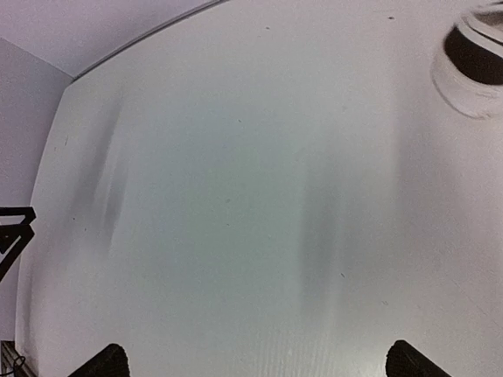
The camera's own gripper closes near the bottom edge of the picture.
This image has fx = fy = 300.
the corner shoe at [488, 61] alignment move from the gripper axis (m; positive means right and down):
[0.163, -0.115]
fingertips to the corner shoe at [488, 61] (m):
0.235
